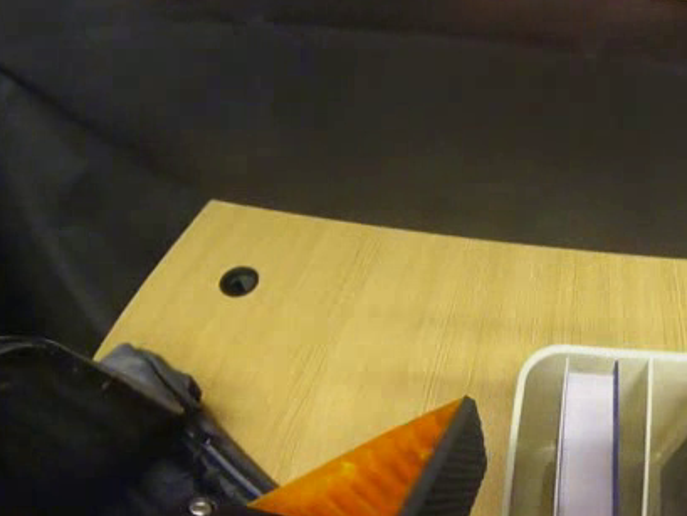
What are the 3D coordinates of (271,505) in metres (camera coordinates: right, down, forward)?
(-0.023, 0.061, 0.111)

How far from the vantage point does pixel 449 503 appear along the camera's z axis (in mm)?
121

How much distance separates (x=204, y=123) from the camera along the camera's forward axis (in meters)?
0.686

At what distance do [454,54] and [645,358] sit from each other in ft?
1.122

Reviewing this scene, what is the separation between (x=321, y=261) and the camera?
0.706m

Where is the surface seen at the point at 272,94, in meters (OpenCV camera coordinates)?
(-0.091, -0.198, 0.591)

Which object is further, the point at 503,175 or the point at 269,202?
the point at 269,202

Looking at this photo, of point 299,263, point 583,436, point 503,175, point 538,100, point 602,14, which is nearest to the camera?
point 583,436

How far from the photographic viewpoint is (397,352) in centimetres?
57.6

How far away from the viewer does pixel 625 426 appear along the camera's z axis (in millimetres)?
312

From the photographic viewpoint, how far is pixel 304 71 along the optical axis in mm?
548

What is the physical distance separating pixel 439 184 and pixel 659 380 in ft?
1.218

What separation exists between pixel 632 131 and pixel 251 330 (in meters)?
0.499

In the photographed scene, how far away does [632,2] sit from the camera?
1.112 ft

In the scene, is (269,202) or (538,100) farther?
(269,202)

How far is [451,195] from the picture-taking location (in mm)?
628

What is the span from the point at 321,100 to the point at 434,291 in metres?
0.274

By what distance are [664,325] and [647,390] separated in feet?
0.773

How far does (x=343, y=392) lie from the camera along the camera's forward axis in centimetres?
55.5

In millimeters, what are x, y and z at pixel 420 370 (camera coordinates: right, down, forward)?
(73, 131, 550)

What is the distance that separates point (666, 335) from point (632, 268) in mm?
115

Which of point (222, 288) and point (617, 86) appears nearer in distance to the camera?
point (617, 86)

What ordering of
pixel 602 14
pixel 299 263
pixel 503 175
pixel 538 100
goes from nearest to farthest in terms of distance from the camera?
pixel 602 14 → pixel 538 100 → pixel 503 175 → pixel 299 263
